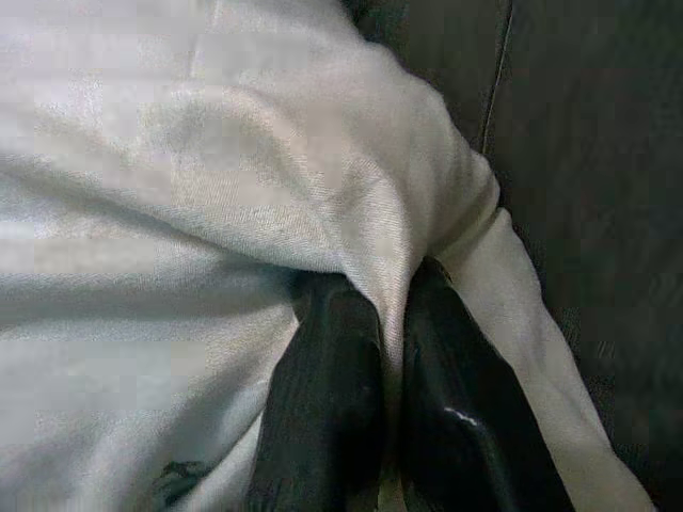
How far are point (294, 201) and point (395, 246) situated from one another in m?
0.022

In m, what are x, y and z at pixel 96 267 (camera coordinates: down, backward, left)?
(0.003, -0.085, 0.048)

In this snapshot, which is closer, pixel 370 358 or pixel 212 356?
pixel 370 358

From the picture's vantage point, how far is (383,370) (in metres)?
0.070

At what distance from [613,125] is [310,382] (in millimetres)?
115

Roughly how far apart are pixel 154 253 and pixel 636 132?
12.5cm

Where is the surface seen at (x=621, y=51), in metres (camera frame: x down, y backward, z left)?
(-0.056, -0.122, -0.078)

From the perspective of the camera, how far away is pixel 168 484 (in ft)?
0.260

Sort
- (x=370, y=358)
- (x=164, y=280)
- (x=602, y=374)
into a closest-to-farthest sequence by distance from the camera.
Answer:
(x=370, y=358) < (x=164, y=280) < (x=602, y=374)

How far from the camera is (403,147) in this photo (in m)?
0.100

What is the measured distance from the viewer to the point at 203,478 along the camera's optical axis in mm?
80

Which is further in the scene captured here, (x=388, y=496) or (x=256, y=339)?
(x=256, y=339)

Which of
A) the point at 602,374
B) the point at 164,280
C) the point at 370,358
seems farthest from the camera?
the point at 602,374

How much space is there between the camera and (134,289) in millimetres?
86

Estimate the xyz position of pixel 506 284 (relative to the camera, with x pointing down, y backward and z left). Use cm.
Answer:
(0.9, -12.5, -4.7)

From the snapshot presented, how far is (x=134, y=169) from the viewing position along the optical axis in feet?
0.286

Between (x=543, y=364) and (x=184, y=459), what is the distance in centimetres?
9.2

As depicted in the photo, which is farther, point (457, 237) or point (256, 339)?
point (457, 237)

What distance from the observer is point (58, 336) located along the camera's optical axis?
0.087 m

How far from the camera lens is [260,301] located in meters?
0.090

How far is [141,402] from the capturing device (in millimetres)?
82
